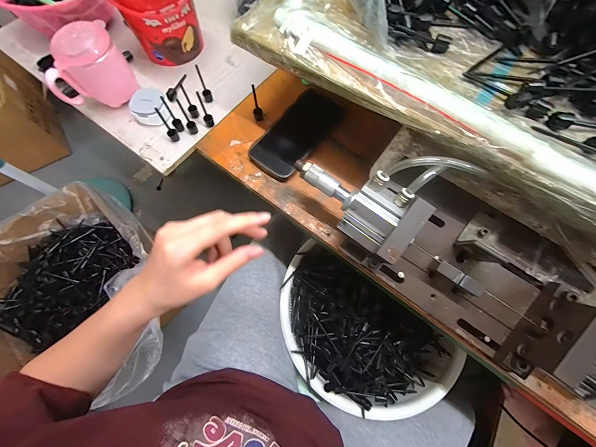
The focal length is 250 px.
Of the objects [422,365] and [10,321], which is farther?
[10,321]

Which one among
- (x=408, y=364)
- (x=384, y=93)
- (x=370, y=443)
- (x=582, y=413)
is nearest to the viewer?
(x=384, y=93)

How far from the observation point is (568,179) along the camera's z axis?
0.712 feet

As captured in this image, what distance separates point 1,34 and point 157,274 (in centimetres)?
64.9

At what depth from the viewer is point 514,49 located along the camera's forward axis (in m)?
0.278

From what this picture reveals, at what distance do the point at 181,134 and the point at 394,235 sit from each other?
14.24 inches

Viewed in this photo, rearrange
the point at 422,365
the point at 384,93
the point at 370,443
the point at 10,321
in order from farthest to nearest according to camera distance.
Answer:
the point at 10,321 → the point at 422,365 → the point at 370,443 → the point at 384,93

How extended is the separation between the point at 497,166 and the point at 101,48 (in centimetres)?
51.1

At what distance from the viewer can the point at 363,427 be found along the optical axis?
412mm

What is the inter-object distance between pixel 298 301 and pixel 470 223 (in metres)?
0.325

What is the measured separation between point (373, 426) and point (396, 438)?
0.036m

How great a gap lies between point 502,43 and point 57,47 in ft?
1.854

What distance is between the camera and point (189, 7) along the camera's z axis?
15.86 inches

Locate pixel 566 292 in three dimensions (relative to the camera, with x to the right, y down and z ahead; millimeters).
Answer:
(277, 71, 259)

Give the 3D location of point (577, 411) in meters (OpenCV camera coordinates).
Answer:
(0.316, 0.213, 0.284)

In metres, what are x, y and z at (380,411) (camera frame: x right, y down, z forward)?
(0.142, 0.324, 0.433)

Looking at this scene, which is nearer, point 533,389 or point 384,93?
point 384,93

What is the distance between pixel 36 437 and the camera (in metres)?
0.171

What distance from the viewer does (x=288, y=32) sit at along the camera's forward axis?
28.3cm

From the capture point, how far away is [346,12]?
301 millimetres

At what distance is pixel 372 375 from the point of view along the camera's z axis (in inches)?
16.38

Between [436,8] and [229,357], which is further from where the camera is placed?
[229,357]

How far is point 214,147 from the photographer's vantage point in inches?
15.65
